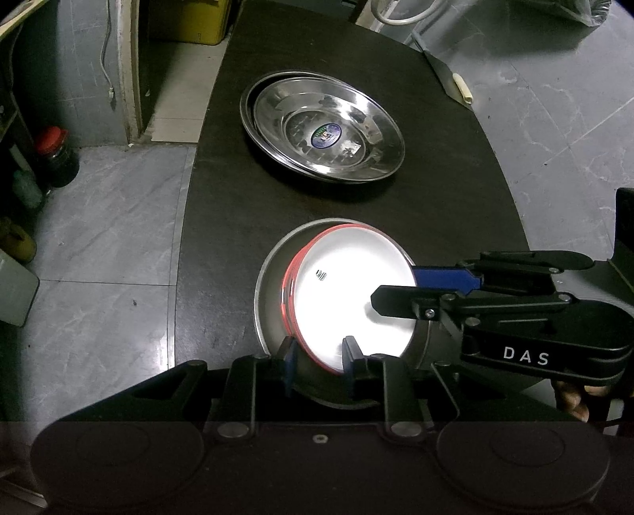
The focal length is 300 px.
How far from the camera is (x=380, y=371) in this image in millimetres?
102

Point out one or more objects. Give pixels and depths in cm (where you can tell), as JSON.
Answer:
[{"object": "dark table", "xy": [456, 206], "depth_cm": 34.6}, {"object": "red lid", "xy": [50, 140]}, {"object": "grey metal bowl", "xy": [270, 293], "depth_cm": 15.8}]

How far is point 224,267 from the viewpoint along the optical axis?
0.214 metres

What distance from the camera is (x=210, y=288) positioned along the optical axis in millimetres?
205

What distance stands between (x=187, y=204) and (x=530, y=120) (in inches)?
21.52

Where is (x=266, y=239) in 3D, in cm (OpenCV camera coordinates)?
(-4.5, -2.6, 23.4)

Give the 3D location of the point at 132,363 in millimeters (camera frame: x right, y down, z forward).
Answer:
(-590, 288, 752)

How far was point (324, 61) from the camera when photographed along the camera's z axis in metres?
0.358

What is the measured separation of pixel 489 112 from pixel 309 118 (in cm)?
42.3

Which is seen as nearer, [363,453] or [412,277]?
[363,453]

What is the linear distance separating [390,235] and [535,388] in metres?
0.294

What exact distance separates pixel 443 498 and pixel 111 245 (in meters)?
1.101

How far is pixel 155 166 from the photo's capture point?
0.982 m

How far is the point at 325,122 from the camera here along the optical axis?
28.7 cm

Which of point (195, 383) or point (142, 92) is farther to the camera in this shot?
point (142, 92)

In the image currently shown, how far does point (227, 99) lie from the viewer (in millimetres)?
267

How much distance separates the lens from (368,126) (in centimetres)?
30.0

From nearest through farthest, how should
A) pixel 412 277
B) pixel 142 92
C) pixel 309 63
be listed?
pixel 412 277 → pixel 309 63 → pixel 142 92
